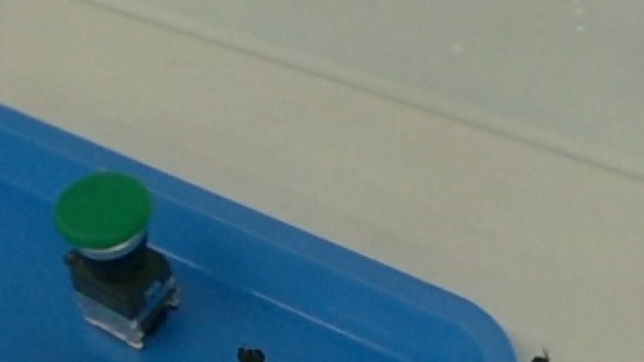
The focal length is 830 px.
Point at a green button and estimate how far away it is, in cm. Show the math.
Pixel: (102, 212)
Edge pixels: (61, 232), (146, 190)
Size in pixels = √((146 - 61)² + (232 - 190)²) = 95 px
Real size ≈ 3.5 cm
Distance = focal length · real size / size in pixels = 830 · 3.5 / 95 = 30.6 cm
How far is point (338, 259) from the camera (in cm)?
36.1
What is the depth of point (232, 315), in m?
0.373
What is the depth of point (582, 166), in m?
0.448
